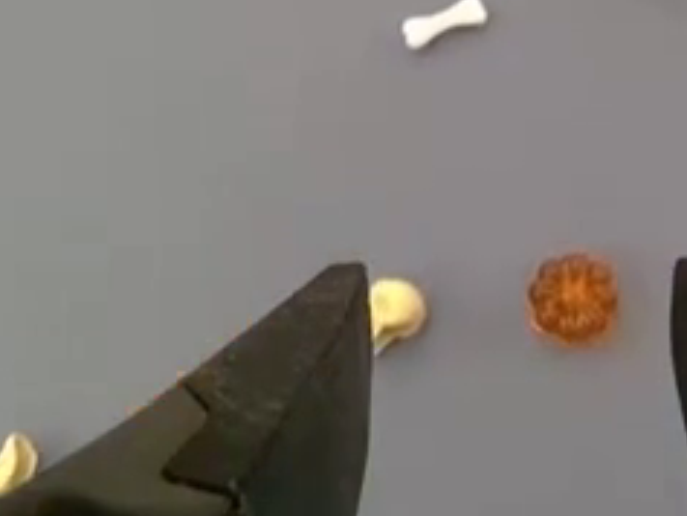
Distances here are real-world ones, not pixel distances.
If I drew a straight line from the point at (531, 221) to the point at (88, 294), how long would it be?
It's about 12.9 cm.
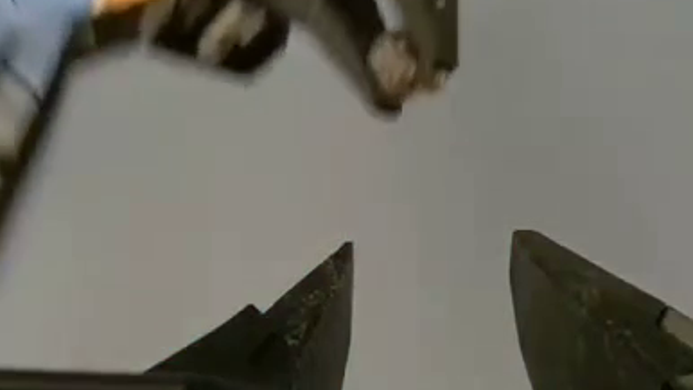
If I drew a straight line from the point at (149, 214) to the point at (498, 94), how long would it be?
It's about 29.1 cm.
